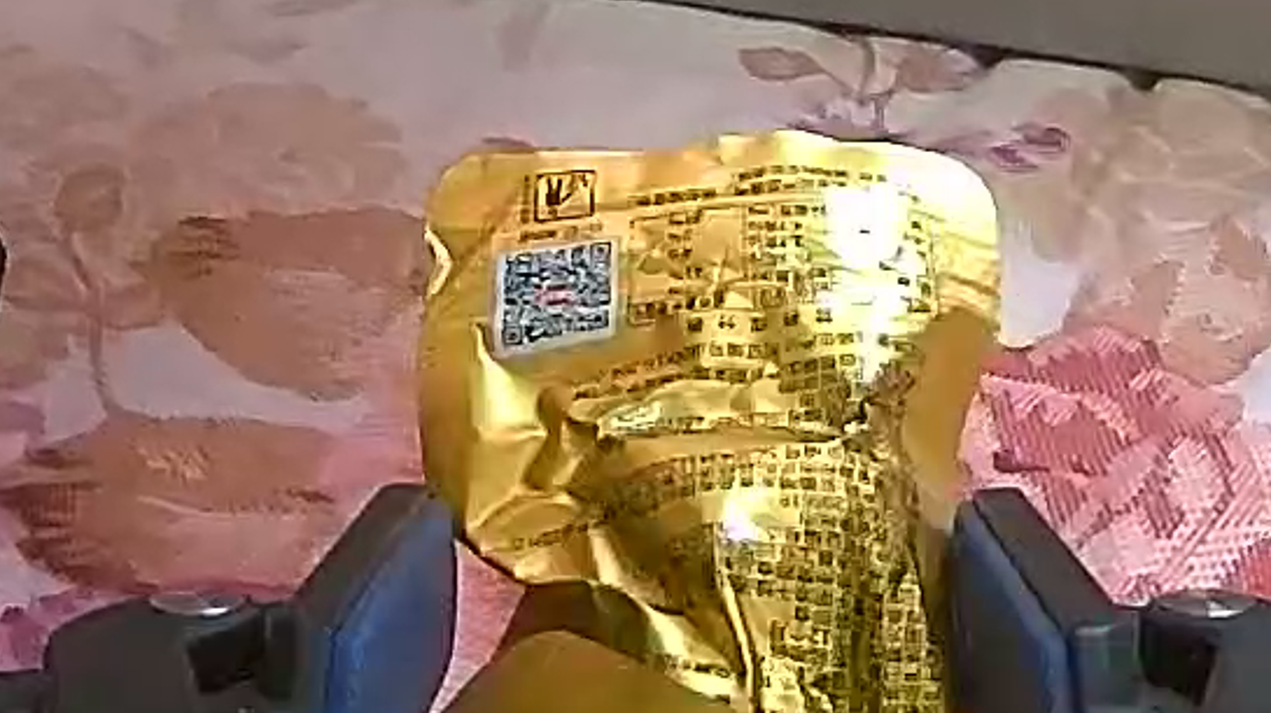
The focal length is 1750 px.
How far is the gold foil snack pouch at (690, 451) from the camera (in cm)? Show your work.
Real size ≈ 4.7 cm
Endpoints: (423, 433), (956, 470)
Apparent size = sqrt((956 - 423)^2 + (470 - 433)^2) = 534 px
Distance from the camera = focal length * real size / apparent size = 1750 * 4.7 / 534 = 15.4 cm
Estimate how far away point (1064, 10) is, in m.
0.348
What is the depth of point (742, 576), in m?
0.133
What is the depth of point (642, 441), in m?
0.144
